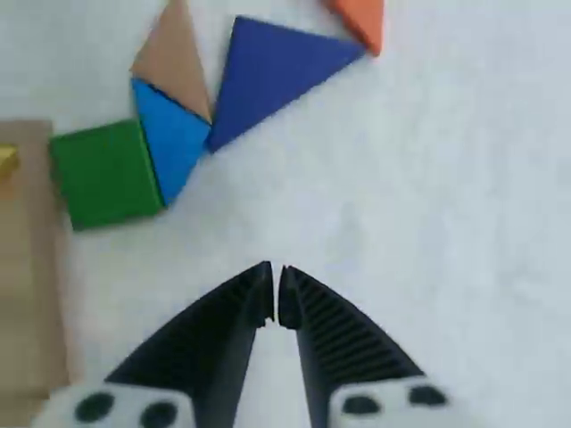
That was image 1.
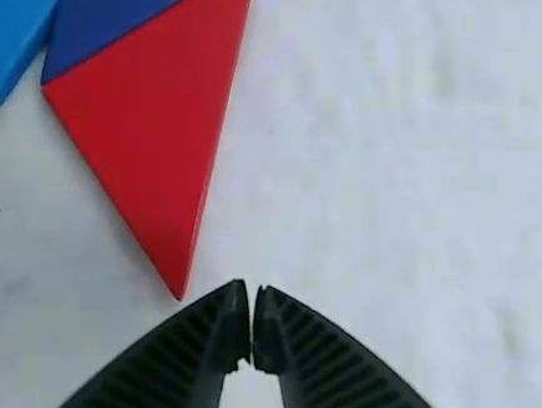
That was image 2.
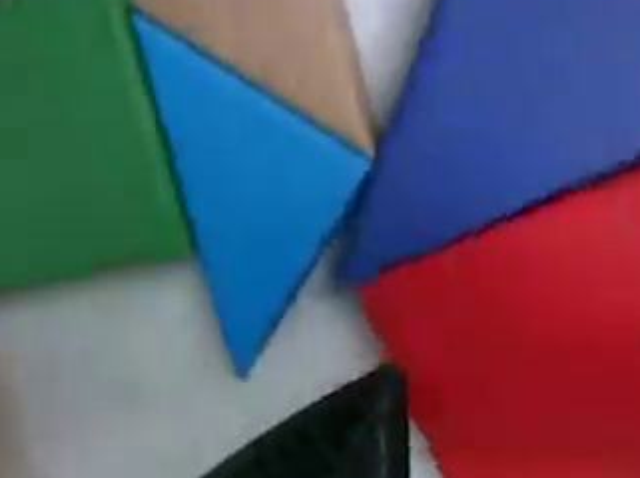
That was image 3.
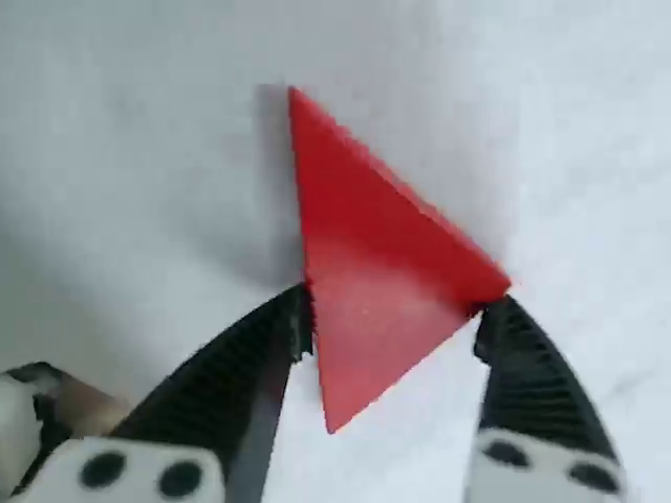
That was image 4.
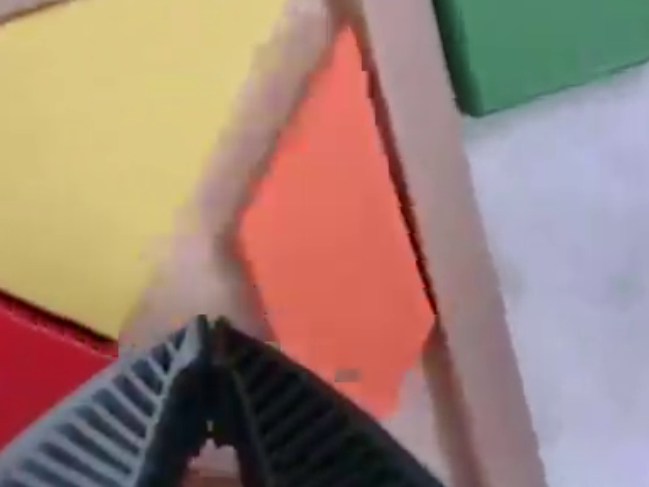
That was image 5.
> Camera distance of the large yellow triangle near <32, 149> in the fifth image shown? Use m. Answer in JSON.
{"estimate_m": 0.103}
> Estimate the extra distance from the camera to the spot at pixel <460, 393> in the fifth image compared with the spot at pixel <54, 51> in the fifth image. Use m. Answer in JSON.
{"estimate_m": 0.027}
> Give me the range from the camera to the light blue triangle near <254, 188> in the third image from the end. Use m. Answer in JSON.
{"estimate_m": 0.123}
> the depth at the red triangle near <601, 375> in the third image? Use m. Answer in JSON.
{"estimate_m": 0.119}
